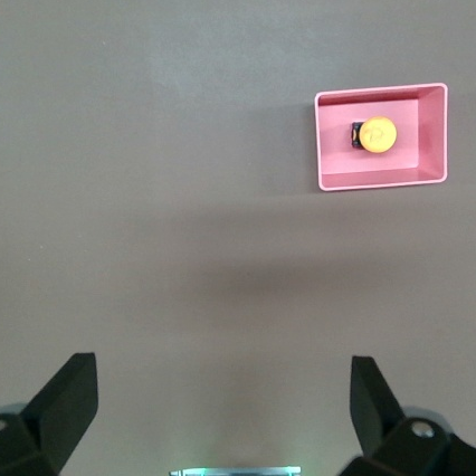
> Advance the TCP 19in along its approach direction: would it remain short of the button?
No.
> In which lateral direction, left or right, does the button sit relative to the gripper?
Right.
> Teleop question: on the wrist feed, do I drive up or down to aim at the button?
Up.
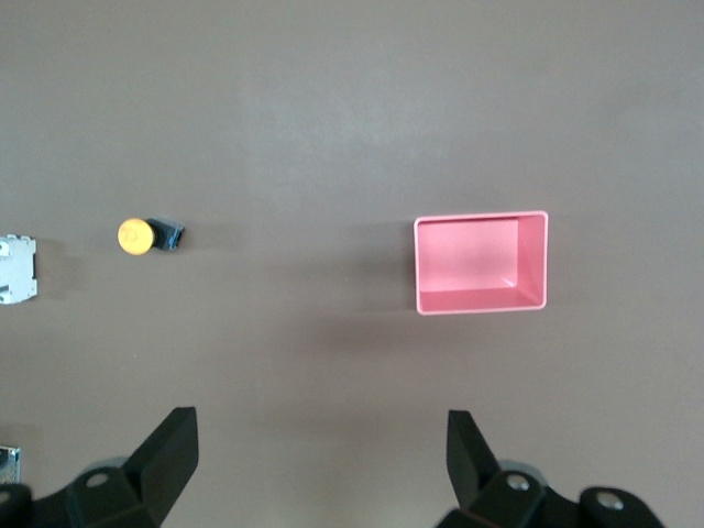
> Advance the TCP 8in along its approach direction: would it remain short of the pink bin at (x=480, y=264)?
Yes.
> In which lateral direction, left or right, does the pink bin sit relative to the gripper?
Right.
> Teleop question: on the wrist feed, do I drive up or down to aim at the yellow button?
Up.
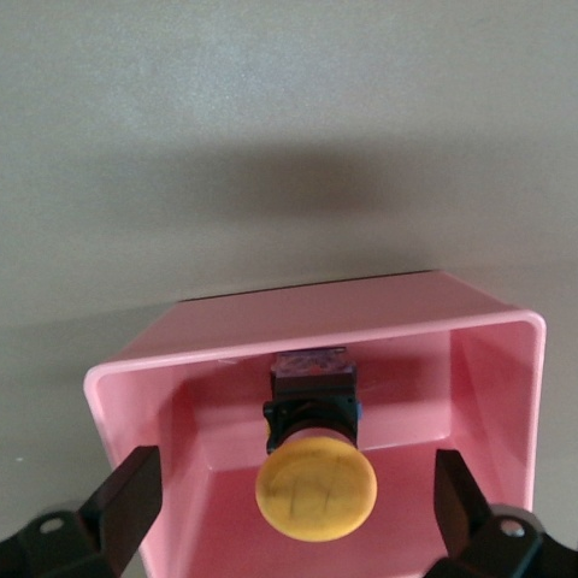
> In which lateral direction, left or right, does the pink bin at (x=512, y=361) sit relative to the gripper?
Right.
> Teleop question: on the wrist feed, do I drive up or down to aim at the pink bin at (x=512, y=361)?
Up.
